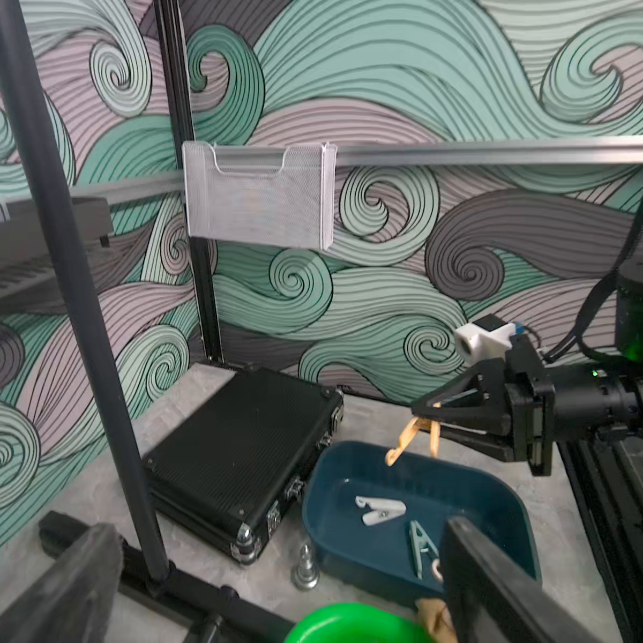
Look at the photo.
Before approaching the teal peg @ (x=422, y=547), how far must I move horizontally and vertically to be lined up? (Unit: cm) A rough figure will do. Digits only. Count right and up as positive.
[18, -33]

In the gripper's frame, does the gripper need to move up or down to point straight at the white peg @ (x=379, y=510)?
down

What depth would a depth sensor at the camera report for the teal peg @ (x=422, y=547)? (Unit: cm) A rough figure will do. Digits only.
44

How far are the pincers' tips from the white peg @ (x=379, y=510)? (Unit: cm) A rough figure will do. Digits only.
45

